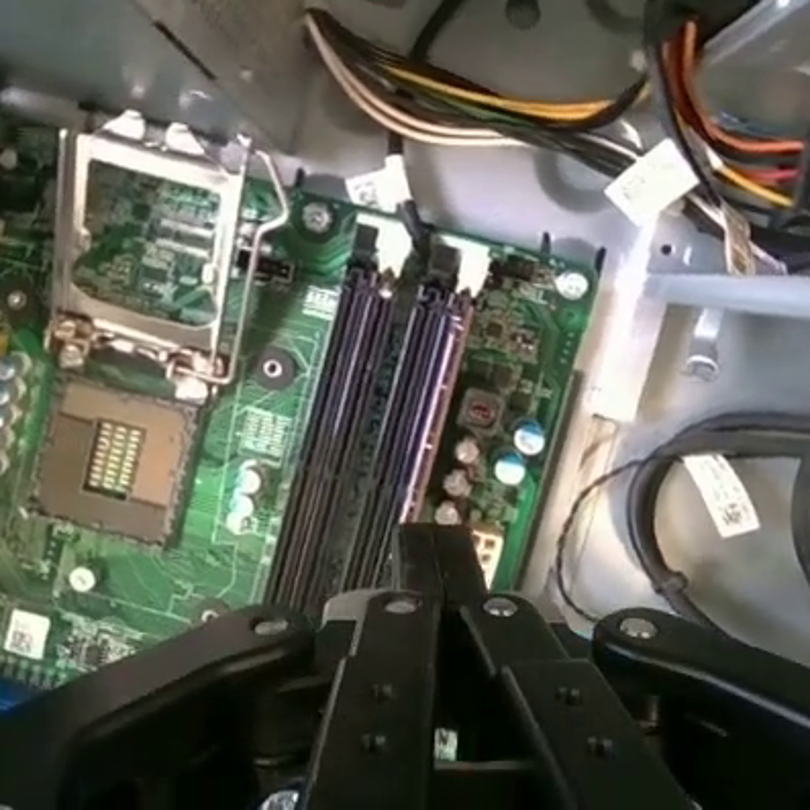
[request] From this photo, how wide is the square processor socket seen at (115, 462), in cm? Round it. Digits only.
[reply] 4
